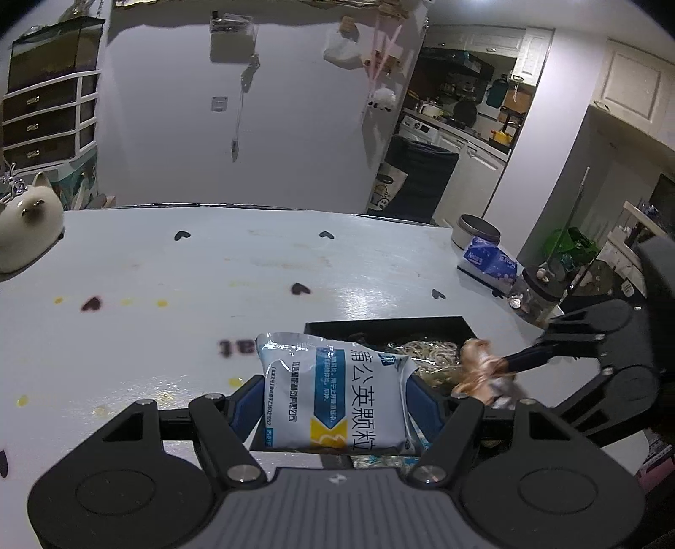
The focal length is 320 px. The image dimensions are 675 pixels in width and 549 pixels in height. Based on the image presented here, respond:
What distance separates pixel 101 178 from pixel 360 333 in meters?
1.21

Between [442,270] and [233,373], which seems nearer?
[233,373]

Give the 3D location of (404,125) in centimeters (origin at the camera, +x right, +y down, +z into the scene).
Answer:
(68.6, -186.1, 275.7)

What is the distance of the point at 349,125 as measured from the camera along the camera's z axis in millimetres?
1049

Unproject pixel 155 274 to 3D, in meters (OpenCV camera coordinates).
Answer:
(-0.251, -0.047, 0.384)

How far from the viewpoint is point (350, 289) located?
0.46 m

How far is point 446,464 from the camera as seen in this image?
6.2 centimetres

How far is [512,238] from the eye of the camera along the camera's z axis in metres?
1.74

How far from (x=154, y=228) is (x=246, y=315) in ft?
0.86

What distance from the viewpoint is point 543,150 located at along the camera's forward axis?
1.40 m

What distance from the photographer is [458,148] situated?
212.7cm

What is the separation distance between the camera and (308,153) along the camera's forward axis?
3.592 ft

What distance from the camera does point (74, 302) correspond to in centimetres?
30.6

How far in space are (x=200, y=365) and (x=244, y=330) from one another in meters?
0.07

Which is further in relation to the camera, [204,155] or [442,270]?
[204,155]

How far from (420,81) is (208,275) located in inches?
134.71

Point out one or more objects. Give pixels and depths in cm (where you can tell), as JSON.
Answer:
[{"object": "round tin", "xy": [477, 228], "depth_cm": 65.7}, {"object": "black box", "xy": [384, 327], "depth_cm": 32.7}, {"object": "clear jar", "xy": [536, 296]}, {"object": "blue tissue pack", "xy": [490, 260], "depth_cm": 56.2}, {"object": "bow", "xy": [477, 368], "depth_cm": 24.1}, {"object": "white tabletop", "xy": [169, 338], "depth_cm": 31.8}]

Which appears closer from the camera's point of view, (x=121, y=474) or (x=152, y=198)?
(x=121, y=474)
